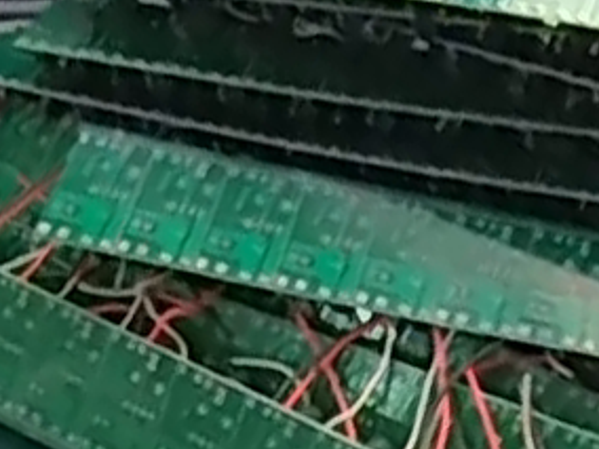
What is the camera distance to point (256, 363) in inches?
13.24

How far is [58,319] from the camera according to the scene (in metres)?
0.35

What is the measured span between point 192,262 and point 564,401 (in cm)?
10.0

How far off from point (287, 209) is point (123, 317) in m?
0.05

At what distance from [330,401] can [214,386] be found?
0.097 feet

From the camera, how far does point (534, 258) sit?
327 millimetres

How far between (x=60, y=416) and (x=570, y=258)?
0.14 m

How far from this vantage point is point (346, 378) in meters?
0.33

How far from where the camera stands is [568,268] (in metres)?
0.32

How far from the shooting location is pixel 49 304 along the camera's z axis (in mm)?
347

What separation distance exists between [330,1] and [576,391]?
0.12 m

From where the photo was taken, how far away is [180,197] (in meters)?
0.34

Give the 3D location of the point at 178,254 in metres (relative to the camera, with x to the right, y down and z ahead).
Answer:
(-0.030, 0.008, 0.329)

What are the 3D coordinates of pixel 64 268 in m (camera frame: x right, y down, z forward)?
(-0.062, 0.012, 0.352)

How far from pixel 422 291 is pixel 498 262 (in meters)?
0.02

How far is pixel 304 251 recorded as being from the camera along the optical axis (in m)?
0.33

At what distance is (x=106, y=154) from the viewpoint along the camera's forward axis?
34.9cm

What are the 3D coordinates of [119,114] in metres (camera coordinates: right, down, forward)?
(-0.049, -0.030, 0.363)
